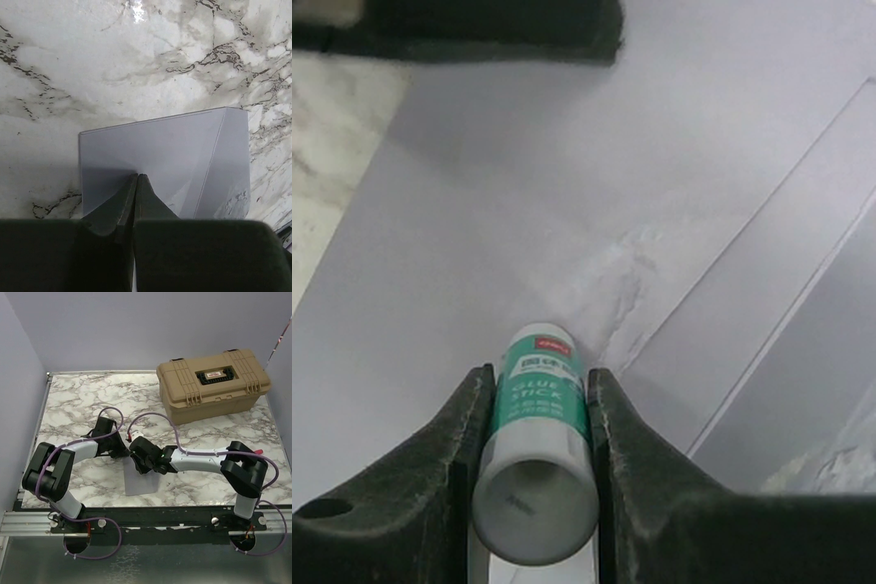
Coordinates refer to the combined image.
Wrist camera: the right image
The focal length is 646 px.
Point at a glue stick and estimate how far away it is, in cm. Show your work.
Pixel: (537, 412)
Endpoints: (484, 445), (589, 445)
Span in pixels = 589 - 484 = 105 px
Physical span ~ 1.7 cm
Depth = focal length * physical span / span in pixels = 646 * 1.7 / 105 = 10.5 cm
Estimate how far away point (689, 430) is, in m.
0.171
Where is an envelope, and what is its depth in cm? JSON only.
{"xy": [703, 197], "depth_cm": 15.8}
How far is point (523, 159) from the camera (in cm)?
16.0
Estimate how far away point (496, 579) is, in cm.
18.7
